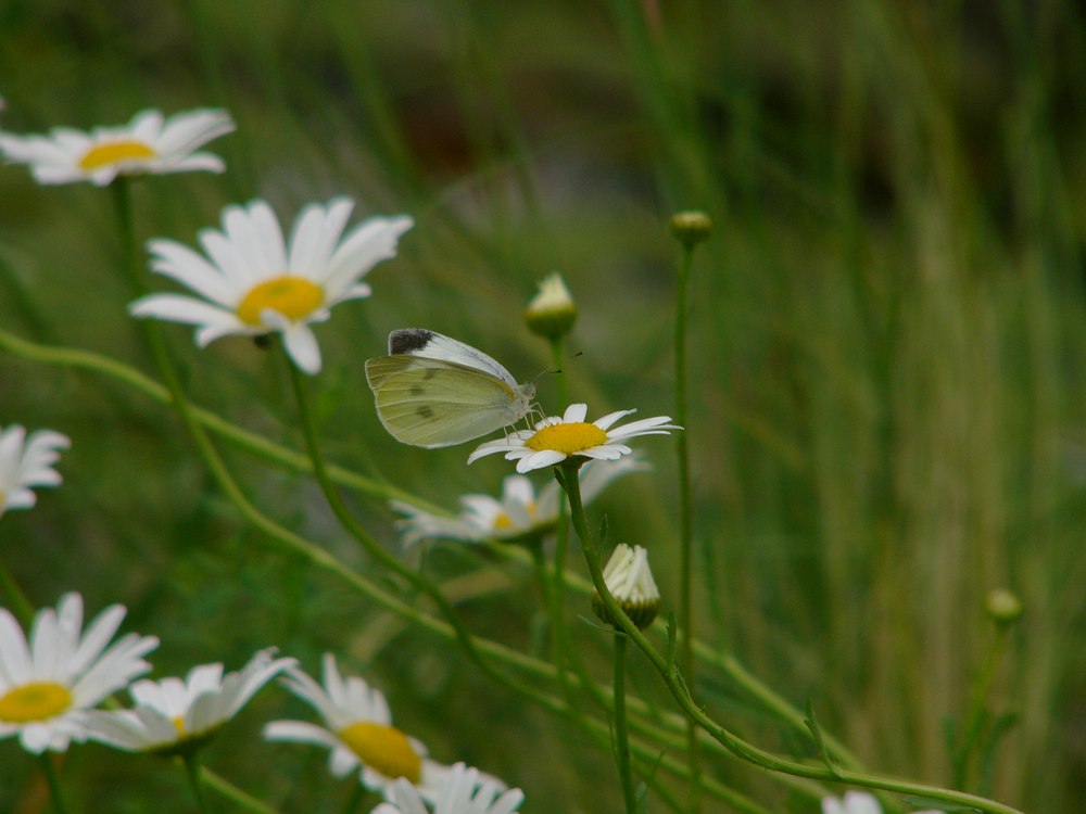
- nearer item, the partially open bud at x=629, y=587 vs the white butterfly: the partially open bud
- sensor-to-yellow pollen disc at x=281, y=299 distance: 27.9 centimetres
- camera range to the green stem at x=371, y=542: 26.4 centimetres
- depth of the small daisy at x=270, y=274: 29.2 centimetres
